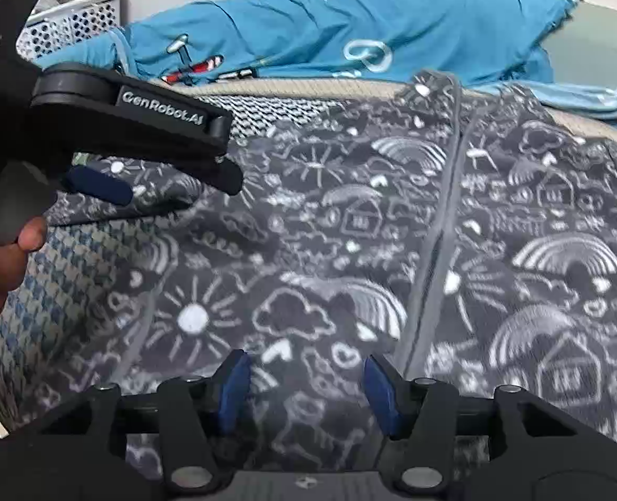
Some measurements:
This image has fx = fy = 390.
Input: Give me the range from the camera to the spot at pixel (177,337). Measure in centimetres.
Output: 19.0 centimetres.
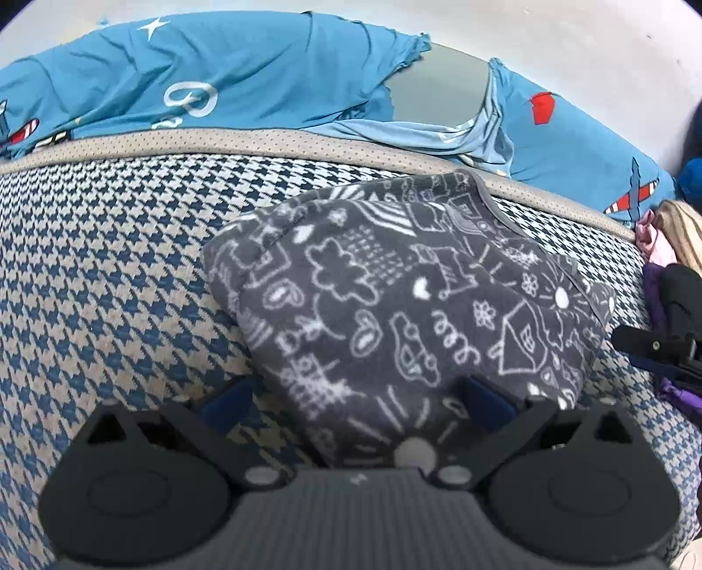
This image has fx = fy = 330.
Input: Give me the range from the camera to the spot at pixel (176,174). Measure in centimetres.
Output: 28.9 centimetres.
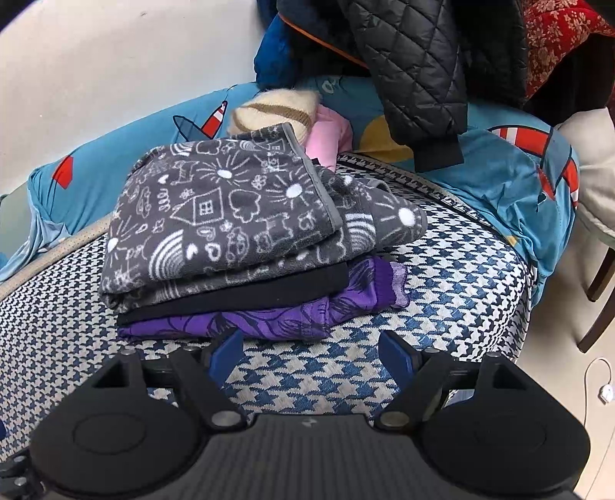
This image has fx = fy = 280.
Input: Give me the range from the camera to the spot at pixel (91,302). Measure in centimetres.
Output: 32.2 centimetres.
